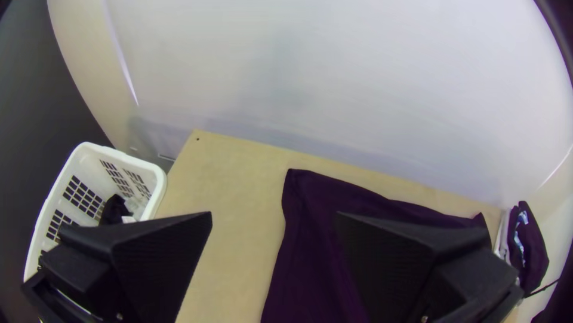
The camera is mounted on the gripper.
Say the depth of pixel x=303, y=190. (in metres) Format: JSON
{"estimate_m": 0.385}
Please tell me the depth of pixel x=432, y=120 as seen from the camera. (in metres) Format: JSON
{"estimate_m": 0.387}
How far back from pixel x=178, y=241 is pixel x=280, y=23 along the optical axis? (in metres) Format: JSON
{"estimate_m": 0.265}
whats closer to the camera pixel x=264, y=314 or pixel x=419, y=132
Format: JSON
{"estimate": "pixel x=264, y=314"}
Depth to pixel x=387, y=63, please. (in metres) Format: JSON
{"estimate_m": 0.334}
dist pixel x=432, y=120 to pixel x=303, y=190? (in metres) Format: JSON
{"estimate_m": 0.373}
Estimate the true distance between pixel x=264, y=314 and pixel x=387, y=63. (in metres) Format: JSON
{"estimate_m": 0.504}
